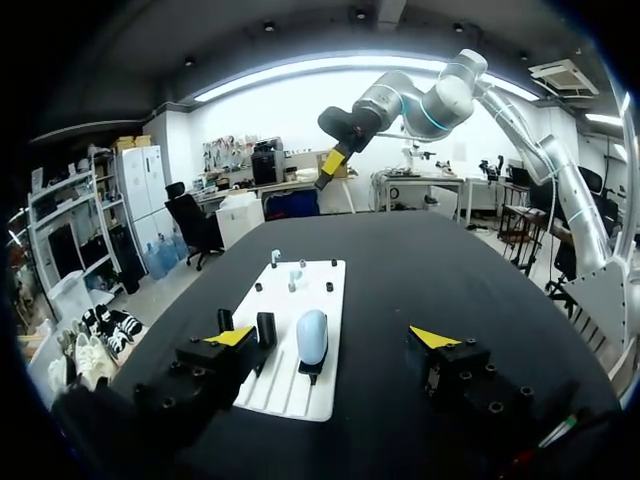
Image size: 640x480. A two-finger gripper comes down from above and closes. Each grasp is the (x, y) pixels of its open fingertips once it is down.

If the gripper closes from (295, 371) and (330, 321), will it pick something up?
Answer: Yes

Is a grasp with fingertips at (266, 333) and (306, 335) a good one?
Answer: No

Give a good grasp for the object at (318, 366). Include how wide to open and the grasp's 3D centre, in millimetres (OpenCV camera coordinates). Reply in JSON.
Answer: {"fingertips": [[291, 346], [337, 349]], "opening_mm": 45, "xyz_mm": [-20, 92, 188]}

